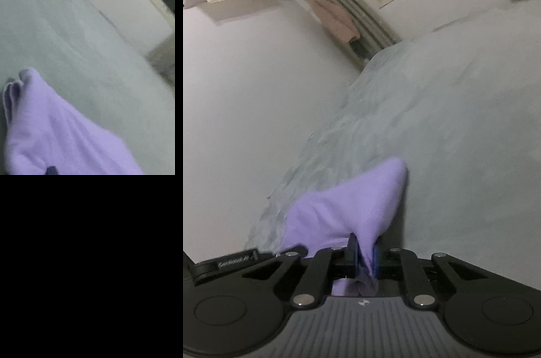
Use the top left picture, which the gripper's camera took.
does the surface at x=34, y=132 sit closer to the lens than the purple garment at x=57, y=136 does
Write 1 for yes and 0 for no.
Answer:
1
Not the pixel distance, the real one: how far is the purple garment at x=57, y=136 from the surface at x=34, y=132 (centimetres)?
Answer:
Around 2.9 centimetres.
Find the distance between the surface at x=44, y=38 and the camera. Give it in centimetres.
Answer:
33.6 centimetres.
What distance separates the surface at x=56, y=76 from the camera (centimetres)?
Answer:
Depth: 28.6 centimetres.
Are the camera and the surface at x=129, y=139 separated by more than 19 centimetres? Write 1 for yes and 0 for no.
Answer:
1
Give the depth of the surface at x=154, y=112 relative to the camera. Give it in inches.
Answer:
Roughly 24.6 inches from the viewpoint.
